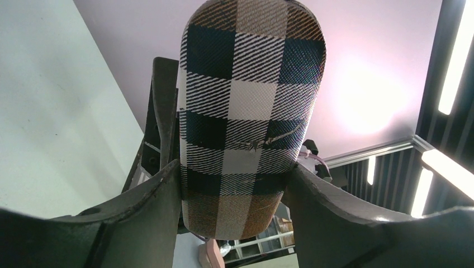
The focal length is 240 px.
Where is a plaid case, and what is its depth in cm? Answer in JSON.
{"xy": [252, 61], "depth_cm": 9.6}
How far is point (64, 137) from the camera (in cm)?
38.9
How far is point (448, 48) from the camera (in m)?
1.826
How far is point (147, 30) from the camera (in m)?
0.614
